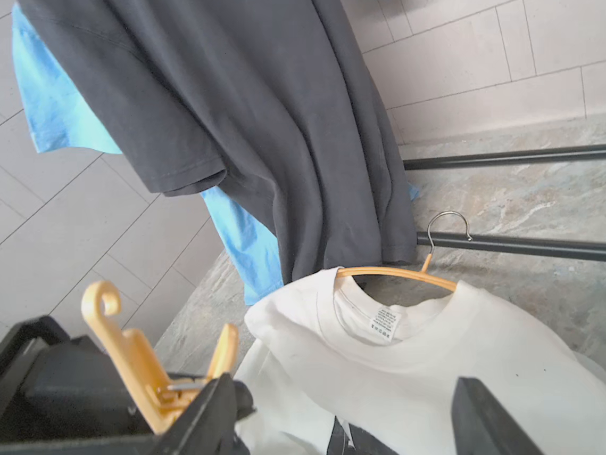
Only counting the approach direction, the white t-shirt at 373,359 is forward of the fingertip plane by 173 mm.
The horizontal offset in the image from the tool tip to the pale yellow plastic clothespin at 160,395 is 67 mm to the left.
The left/right displacement of the white t-shirt at 373,359 relative to the tool tip is 28 mm to the right.
Along the gripper's pointing direction, the pale yellow plastic clothespin at 160,395 lies ahead of the fingertips by 23 mm.
